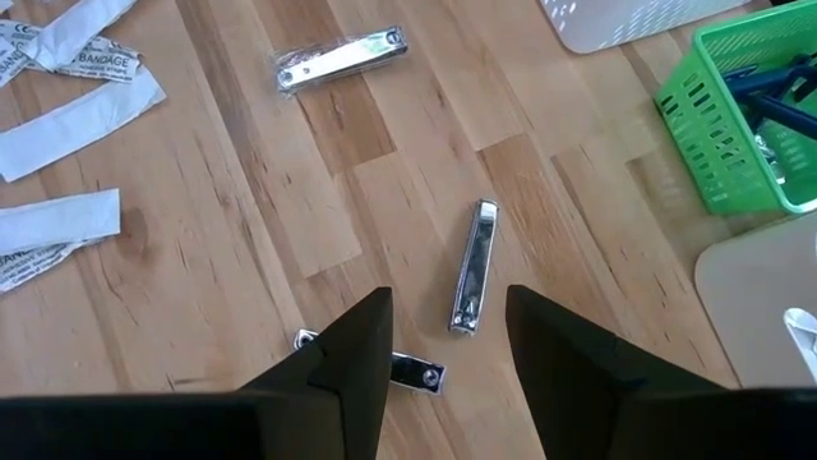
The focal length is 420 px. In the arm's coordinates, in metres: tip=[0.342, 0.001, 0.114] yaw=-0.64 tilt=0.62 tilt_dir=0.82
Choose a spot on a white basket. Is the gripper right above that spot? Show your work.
White basket: at (596, 24)
Where the gripper would land: (418, 320)
Offset right in the image ≈ 0.107 m
Offset up in the image ≈ 0.176 m
Image right, in the arm's axes = (cos(yaw), sin(yaw)) = (cos(-0.64), sin(-0.64)) = (0.802, -0.597)
Image up, in the arm's axes = (-sin(yaw), cos(yaw)) = (0.597, 0.802)
Move = offset right × image right + offset up × image up = 0.107 × (0.802, -0.597) + 0.176 × (0.597, 0.802) = (0.191, 0.077) m
New position = tip + move = (0.342, 0.001) + (0.191, 0.077) = (0.533, 0.078) m
Length of the move = √(0.191² + 0.077²) = 0.206 m
Lined up (within 0.02 m)? 0.206 ≥ 0.02, so no
